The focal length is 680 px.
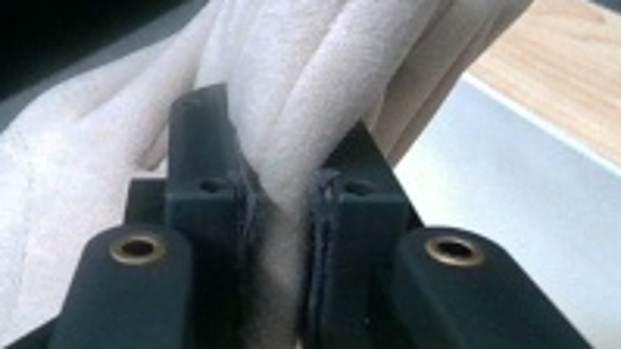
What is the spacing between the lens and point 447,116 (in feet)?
0.919

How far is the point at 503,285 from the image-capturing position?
72mm

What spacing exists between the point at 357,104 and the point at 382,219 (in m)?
0.016

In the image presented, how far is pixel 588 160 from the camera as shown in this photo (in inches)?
8.97

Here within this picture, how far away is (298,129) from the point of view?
3.46 inches

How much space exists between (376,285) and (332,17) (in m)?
0.034

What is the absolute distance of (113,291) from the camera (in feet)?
0.215

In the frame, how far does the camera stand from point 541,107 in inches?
16.93

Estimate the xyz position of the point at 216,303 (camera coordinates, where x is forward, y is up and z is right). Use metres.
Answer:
(0.085, -0.016, -0.012)

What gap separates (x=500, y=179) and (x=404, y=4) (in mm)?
202

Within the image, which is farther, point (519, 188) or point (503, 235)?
point (503, 235)

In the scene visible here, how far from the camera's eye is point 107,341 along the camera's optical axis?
0.195 ft

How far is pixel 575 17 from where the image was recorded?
473 mm

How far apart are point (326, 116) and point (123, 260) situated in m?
0.032

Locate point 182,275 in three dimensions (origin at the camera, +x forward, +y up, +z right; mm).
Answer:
(69, -10, -13)

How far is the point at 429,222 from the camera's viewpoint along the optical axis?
0.358 meters

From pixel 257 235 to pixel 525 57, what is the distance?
15.81 inches

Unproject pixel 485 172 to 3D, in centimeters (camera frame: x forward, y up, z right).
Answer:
(28.5, 0.1, 6.7)

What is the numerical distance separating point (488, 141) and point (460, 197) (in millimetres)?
53
